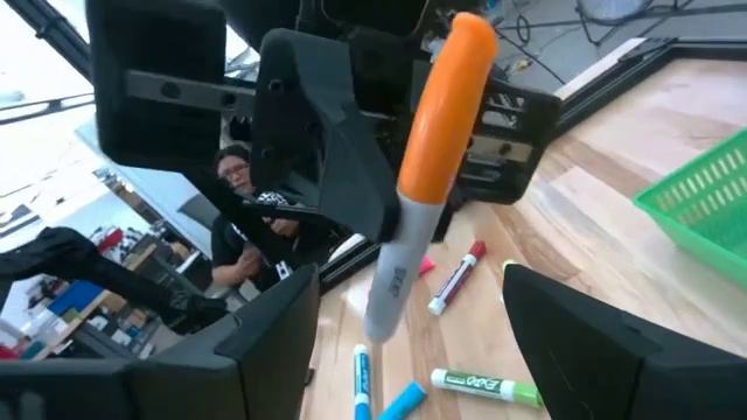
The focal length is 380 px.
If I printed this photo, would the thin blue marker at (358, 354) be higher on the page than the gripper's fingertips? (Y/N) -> N.
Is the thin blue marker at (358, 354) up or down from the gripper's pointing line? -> For pointing at the thin blue marker at (358, 354), the required vertical shift in the gripper's frame is down.
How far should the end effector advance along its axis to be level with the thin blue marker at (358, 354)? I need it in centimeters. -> The thin blue marker at (358, 354) is 31.0 centimeters ahead.
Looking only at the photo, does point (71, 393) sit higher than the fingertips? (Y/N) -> N.
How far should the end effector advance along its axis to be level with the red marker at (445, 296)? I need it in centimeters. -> The red marker at (445, 296) is 32.0 centimeters ahead.
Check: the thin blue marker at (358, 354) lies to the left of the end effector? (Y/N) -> Y
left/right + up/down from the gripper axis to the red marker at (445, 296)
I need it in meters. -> The sideways and vertical offset from the gripper's axis to the red marker at (445, 296) is 0.079 meters right and 0.215 meters down.
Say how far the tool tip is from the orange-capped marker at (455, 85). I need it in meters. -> Around 0.056 meters, I'd say.
